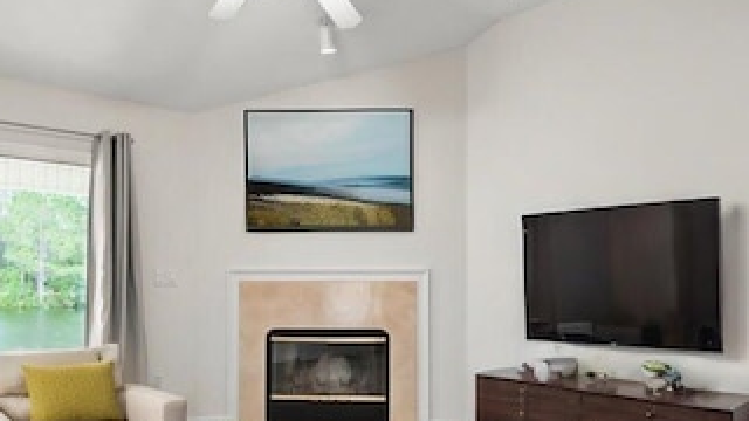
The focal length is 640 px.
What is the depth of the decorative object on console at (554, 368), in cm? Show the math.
Edges: (525, 369), (578, 361)
Actual size ≈ 34.3 cm
Size in the image = √((578 - 525)² + (369 - 361)²) = 54 px
Distance from the camera = focal length × actual size / size in the image = 640 × 34.3 / 54 = 406.5 cm
